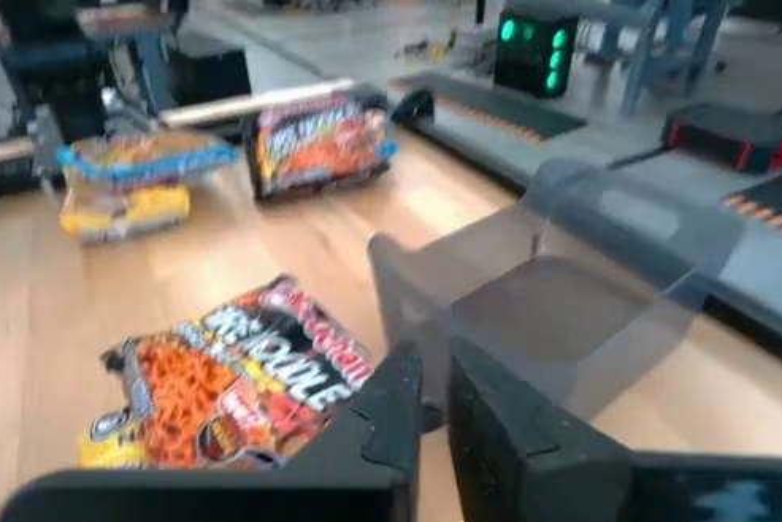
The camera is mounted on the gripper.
**To drag the dark Maruchan fire-noodle packet at pixel [241, 378] toward the centre of the photo, which way should it be pulled, right or left?**
right

**Hooking the dark Maruchan fire-noodle packet at pixel [241, 378] and towing it rightward across the picture would take it which way, toward the centre or away from the centre?**
toward the centre

